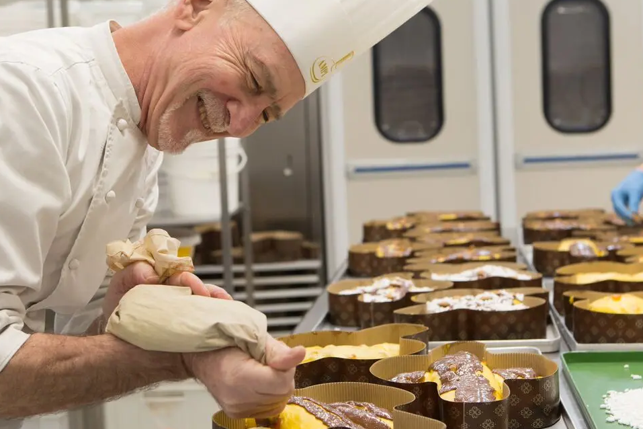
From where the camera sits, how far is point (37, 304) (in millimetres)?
1171

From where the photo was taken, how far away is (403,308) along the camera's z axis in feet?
6.00

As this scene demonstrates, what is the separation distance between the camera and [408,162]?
531 cm

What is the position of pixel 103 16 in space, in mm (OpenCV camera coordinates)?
(-849, -773, 3392)

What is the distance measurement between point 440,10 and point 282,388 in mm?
4524

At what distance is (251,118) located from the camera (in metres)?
1.17

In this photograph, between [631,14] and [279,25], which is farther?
[631,14]

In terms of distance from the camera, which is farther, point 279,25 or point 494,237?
point 494,237

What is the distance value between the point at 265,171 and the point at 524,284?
135 inches

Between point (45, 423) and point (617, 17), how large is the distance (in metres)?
3.88

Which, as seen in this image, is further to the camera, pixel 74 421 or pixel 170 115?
pixel 74 421

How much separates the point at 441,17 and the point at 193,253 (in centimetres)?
207

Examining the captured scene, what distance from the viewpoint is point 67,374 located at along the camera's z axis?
3.19 feet

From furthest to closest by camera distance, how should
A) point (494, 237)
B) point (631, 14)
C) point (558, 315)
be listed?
point (631, 14), point (494, 237), point (558, 315)

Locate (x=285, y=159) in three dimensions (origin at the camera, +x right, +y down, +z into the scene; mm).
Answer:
(-225, -340, 5359)

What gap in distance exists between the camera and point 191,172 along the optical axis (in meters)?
3.63

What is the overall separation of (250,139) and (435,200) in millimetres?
1206

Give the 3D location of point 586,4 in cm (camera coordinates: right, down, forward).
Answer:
(162, -128, 517)

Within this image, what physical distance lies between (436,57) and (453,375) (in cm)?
421

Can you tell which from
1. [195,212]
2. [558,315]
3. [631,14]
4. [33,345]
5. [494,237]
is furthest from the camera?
[631,14]

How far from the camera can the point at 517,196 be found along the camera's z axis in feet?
17.3

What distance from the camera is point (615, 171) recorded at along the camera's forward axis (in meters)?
5.22

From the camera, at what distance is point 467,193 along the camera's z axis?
5324mm
